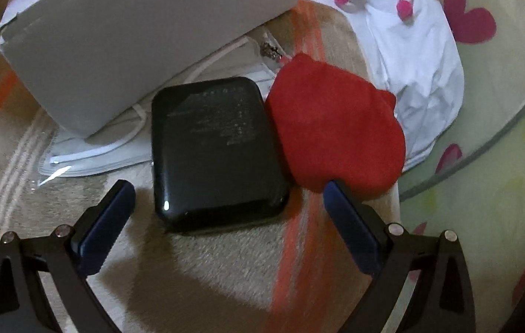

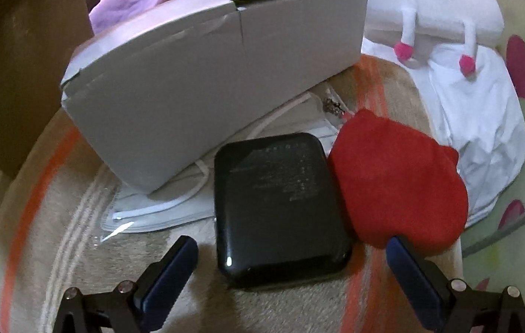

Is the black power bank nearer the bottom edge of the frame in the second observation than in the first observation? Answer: yes
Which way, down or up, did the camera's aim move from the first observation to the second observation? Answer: up
